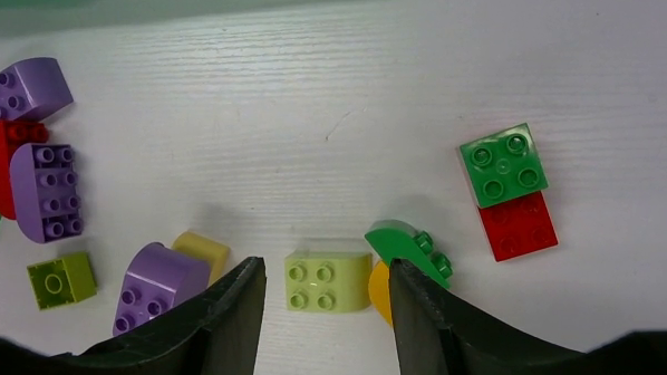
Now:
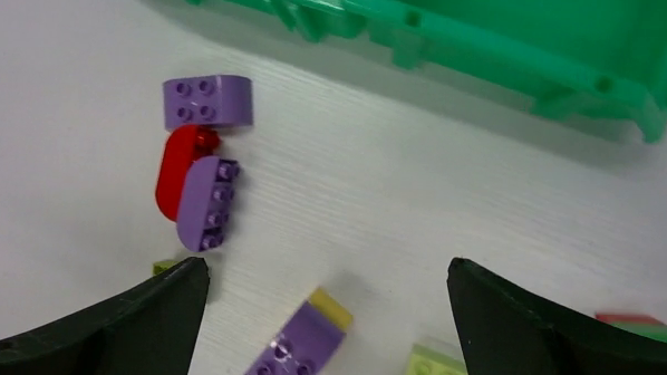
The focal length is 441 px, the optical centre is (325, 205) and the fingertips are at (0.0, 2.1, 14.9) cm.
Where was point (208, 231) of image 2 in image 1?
[51, 219]
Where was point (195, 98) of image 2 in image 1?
[2, 94]
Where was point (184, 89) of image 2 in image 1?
out of view
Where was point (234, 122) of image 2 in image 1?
[48, 103]
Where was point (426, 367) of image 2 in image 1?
[301, 269]
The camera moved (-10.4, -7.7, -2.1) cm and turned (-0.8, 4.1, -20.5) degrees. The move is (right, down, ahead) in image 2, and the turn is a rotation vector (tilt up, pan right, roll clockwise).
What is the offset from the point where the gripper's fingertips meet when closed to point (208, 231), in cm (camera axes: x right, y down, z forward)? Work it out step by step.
Same point in image 1: (51, 219)
Lens distortion: small
Without the rotation = (51, 219) rotated by (0.8, -4.1, 20.5) degrees = (20, 106)
Shift in x = 20 − 208 = -188 px
Pixels from centre = 20 − 325 = -305 px
Depth = (focal length × move right − pixels from centre × move ahead) / shift = (441 × (-10.4) − (-305) × (-2.1)) / (-188) = (-4586.4 − 640.5) / (-188) = -5226.9 / (-188) = 27.8 cm
Right of the camera = (x − centre x) × depth / focal length = (208 − 325) × 27.8 / 441 = -7.4 cm
Down from the camera = (y − centre y) × depth / focal length = (231 − 205) × 27.8 / 441 = 1.6 cm
Offset = (right, down, depth) − fingertips = (-7.4, 1.6, 27.8) − (0.0, 2.1, 14.9) = (-7.4, -0.5, 12.9) cm
Between the fingers? no
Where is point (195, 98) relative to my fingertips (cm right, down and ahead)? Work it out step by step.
Same point in image 1: (2, 94)
Lens distortion: small
Without the rotation = (2, 94) rotated by (0.8, -4.1, 20.5) degrees = (15, -37)
Shift in x = 15 − 195 = -180 px
Pixels from centre = 15 − 325 = -310 px
Depth = (focal length × move right − pixels from centre × move ahead) / shift = (441 × (-10.4) − (-310) × (-2.1)) / (-180) = (-4586.4 − 651) / (-180) = -5237.4 / (-180) = 29.1 cm
Right of the camera = (x − centre x) × depth / focal length = (195 − 325) × 29.1 / 441 = -8.6 cm
Down from the camera = (y − centre y) × depth / focal length = (98 − 205) × 29.1 / 441 = -7.1 cm
Offset = (right, down, depth) − fingertips = (-8.6, -7.1, 29.1) − (0.0, 2.1, 14.9) = (-8.6, -9.2, 14.2) cm
Between the fingers? no
